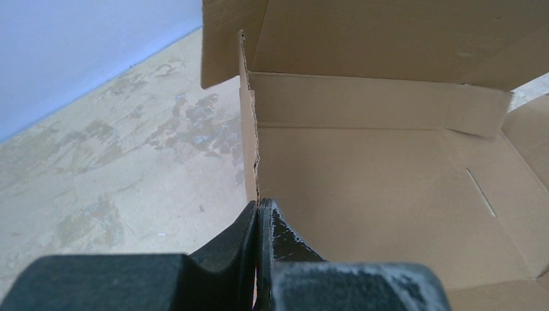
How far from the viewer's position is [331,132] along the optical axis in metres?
0.31

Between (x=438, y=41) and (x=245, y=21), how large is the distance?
168 millimetres

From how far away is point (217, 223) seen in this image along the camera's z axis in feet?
1.06

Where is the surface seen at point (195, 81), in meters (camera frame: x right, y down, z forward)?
(-0.141, -0.127, 0.466)

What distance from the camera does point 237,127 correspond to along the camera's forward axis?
399 millimetres

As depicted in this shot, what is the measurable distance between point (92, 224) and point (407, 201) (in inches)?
14.49

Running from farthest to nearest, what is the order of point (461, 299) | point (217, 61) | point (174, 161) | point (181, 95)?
point (181, 95)
point (174, 161)
point (461, 299)
point (217, 61)

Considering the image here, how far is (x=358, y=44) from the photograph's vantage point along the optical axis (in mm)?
233

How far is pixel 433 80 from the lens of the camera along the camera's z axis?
0.29 metres

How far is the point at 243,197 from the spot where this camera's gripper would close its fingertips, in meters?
0.19

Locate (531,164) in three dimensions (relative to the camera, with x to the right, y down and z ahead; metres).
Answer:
(0.277, 0.008, 0.301)

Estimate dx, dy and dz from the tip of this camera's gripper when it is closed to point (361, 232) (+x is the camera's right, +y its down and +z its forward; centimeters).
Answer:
(8.4, 4.4, 10.6)

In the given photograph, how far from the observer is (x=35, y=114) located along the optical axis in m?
0.47

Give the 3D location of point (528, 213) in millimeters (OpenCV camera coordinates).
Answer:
(257, 57, 283)

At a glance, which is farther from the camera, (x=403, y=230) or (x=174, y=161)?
(x=174, y=161)

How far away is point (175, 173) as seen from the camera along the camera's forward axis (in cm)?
36.9

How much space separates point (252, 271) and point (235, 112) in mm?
342

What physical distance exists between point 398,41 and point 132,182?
13.84 inches

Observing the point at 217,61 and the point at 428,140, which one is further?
the point at 428,140

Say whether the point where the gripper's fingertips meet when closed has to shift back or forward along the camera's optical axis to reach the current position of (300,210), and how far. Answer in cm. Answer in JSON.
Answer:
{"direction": "forward", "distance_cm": 10.7}

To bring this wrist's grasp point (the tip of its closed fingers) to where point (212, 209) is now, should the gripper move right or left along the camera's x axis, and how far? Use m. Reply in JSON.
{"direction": "left", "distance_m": 0.072}

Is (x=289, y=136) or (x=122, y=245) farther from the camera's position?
(x=122, y=245)

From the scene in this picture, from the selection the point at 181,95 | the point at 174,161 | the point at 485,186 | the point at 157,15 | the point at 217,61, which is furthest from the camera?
the point at 157,15

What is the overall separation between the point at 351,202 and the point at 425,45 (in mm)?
154

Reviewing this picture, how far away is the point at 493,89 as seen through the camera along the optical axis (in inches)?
12.05

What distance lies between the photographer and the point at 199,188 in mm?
352
